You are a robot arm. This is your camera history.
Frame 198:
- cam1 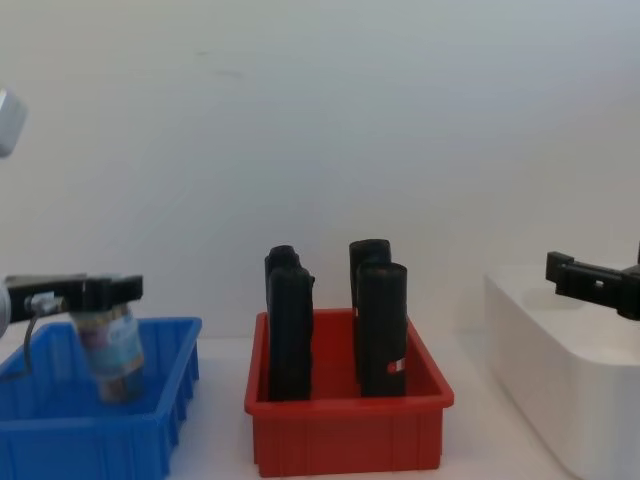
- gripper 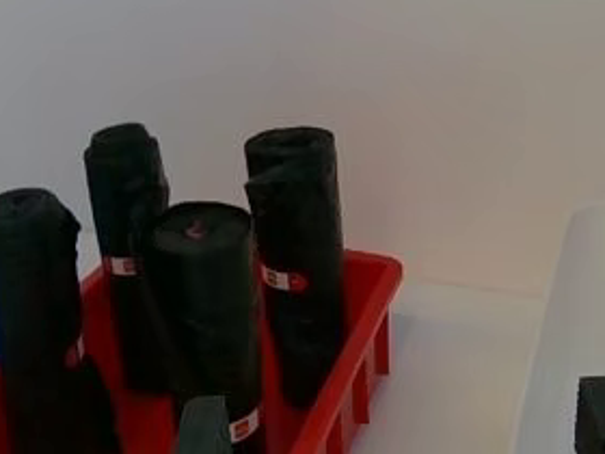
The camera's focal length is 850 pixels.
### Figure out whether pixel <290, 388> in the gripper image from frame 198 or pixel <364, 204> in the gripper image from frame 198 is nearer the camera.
pixel <290, 388> in the gripper image from frame 198

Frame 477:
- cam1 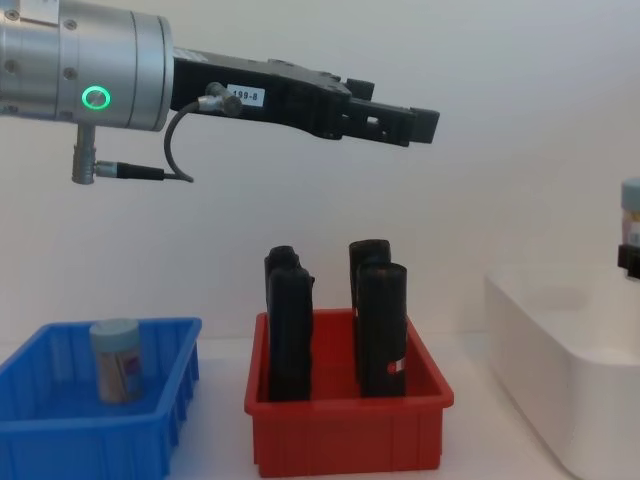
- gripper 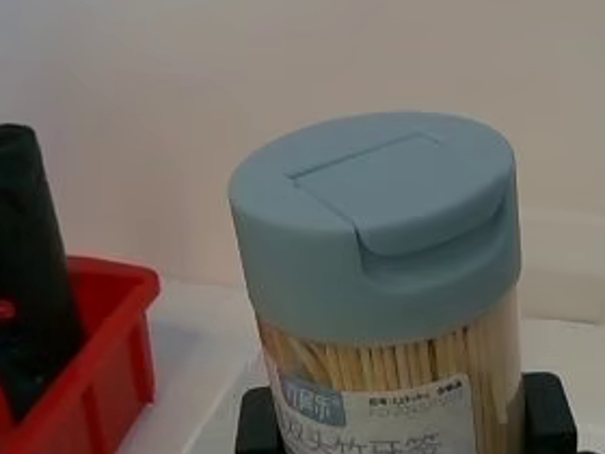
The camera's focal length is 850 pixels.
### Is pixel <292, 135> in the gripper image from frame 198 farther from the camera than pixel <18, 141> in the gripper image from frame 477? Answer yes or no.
yes

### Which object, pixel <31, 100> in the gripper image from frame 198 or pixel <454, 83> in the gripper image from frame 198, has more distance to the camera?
pixel <31, 100> in the gripper image from frame 198

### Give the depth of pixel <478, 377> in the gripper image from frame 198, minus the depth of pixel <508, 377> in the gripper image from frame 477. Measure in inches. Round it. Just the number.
15

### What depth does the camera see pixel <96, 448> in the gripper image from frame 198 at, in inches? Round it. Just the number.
17

